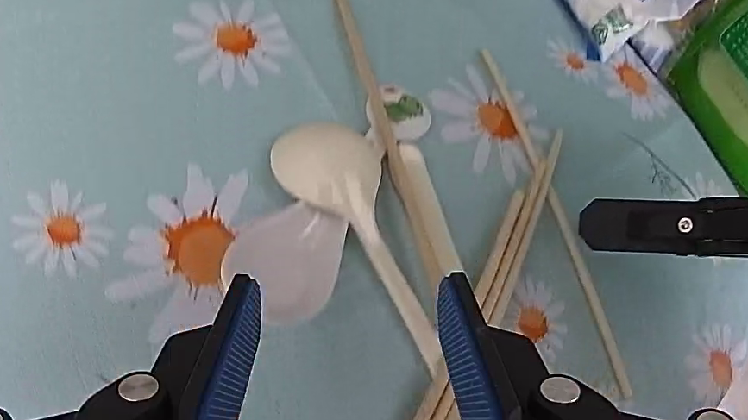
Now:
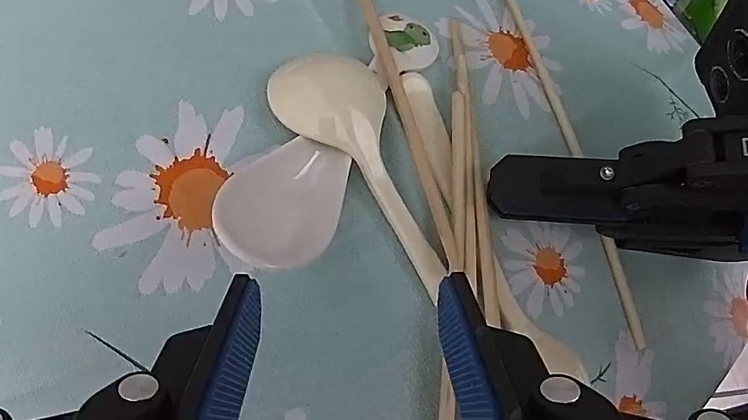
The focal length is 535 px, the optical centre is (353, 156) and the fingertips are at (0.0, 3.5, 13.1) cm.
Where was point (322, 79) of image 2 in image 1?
[322, 147]
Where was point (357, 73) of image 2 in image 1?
[355, 142]
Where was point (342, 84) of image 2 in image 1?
[340, 152]
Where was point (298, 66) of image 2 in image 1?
[299, 134]
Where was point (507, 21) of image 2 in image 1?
[496, 92]
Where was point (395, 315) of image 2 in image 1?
[388, 369]
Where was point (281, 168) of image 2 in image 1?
[283, 230]
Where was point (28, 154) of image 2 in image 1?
[44, 206]
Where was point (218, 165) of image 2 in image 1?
[224, 226]
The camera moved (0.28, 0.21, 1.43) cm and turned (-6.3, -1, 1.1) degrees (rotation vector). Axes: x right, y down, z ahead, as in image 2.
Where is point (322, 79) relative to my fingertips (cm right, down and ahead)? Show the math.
Match in image 1: (322, 147)
Lens distortion: too large to triangulate
Depth ~ 19.3 cm
Right of the camera = (x - centre x) * depth / focal length = (322 - 353) * 19.3 / 535 = -1.1 cm
Down from the camera = (y - centre y) * depth / focal length = (79 - 156) * 19.3 / 535 = -2.8 cm
From the fingertips = (right, down, depth) - fingertips = (-1.1, -2.8, 19.3) - (0.0, 3.5, 13.1) = (-1.1, -6.3, 6.2) cm
Would the fingertips close on that exact spot? no
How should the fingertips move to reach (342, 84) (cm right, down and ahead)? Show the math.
Match in image 1: (340, 152)
Lens distortion: small
Without the rotation = (340, 152) rotated by (6.3, 1, -1.1) degrees = (349, 93)
Disparity in y = 93 - 84 = 9 px, too small to triangulate
Depth ~ 19.3 cm
Right of the camera = (x - centre x) * depth / focal length = (342 - 353) * 19.3 / 535 = -0.4 cm
Down from the camera = (y - centre y) * depth / focal length = (84 - 156) * 19.3 / 535 = -2.6 cm
From the fingertips = (right, down, depth) - fingertips = (-0.4, -2.6, 19.3) - (0.0, 3.5, 13.1) = (-0.4, -6.1, 6.2) cm
Would the fingertips close on that exact spot? no
